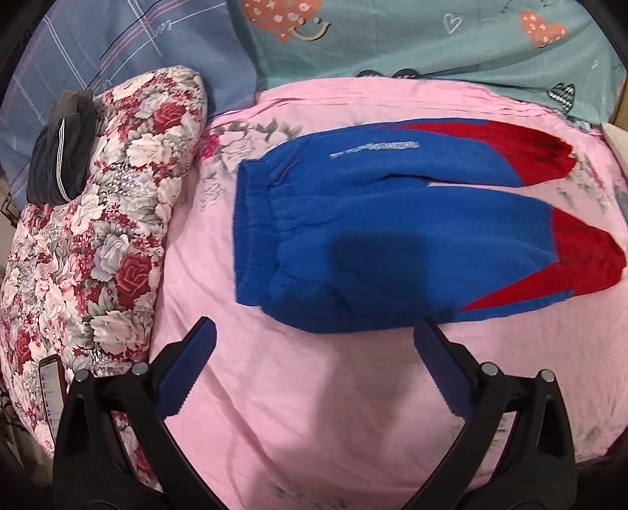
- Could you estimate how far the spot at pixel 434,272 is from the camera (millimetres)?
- about 229 mm
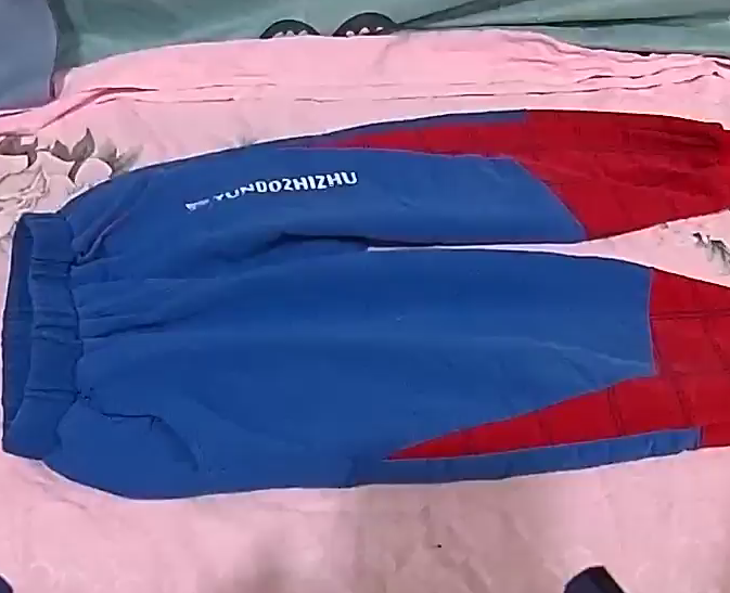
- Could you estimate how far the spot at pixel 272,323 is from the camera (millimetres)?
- about 429 mm
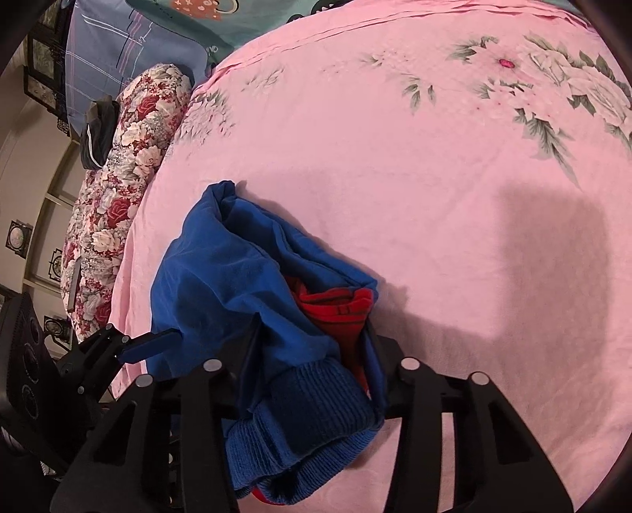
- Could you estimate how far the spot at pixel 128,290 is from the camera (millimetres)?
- about 365 mm
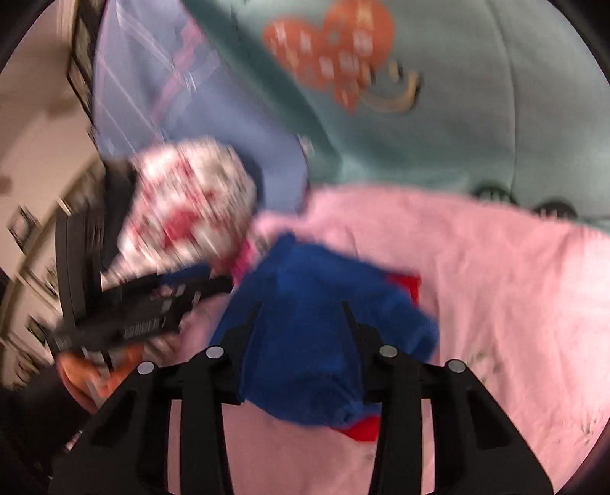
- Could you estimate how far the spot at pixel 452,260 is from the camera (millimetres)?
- about 198 mm
